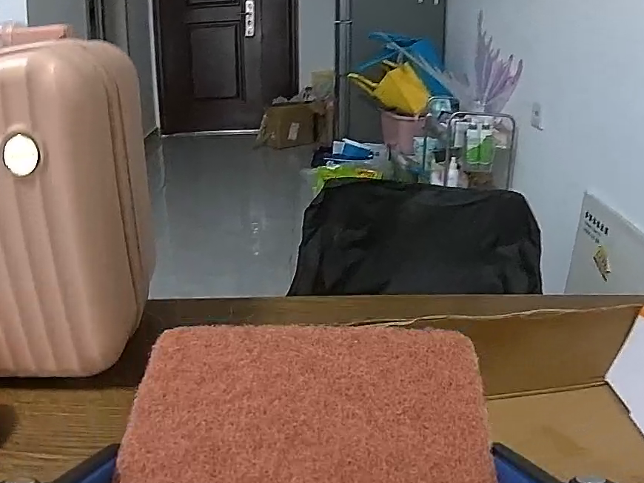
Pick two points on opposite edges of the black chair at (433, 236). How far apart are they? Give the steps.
Real size ≈ 49.5 cm
Edges: (301, 237), (540, 236)
Size in pixels = √((540 − 301)² + (237 − 236)²) = 239 px
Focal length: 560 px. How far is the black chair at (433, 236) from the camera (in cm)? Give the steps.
Depth = focal length × real size ÷ size in pixels = 560 × 49.5 ÷ 239 = 116.0 cm
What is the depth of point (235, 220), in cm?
280.4
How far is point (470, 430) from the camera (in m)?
0.14
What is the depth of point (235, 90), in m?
4.29
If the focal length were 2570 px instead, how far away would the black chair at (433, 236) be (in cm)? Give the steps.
Depth = focal length × real size ÷ size in pixels = 2570 × 49.5 ÷ 239 = 532.3 cm
